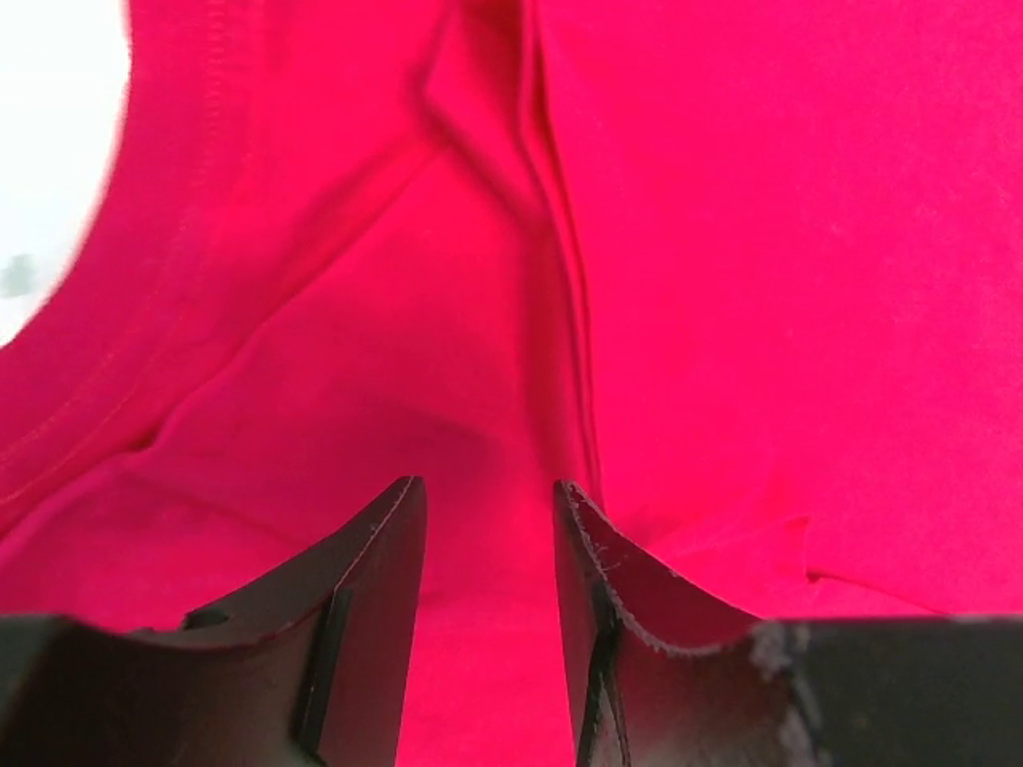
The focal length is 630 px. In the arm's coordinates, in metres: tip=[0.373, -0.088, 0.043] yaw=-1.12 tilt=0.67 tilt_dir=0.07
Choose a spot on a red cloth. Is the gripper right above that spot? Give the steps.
Red cloth: at (676, 256)
Spot straight below the gripper: (461, 452)
Gap right in the image: about 0.063 m
Gap up in the image: about 0.055 m
Image right, in the arm's axes = (cos(yaw), sin(yaw)) = (cos(-1.12), sin(-1.12)) = (0.436, -0.900)
Image up, in the arm's axes = (-sin(yaw), cos(yaw)) = (0.900, 0.436)
Move = gap right * image right + gap up * image up = 0.063 * (0.436, -0.900) + 0.055 * (0.900, 0.436) = (0.077, -0.033) m
Goal = tip + move = (0.373, -0.088) + (0.077, -0.033) = (0.450, -0.121) m
Length of the move = sqrt(0.077^2 + (-0.033)^2) = 0.084 m
Lined up (within 0.02 m)? 0.084 >= 0.02, so no
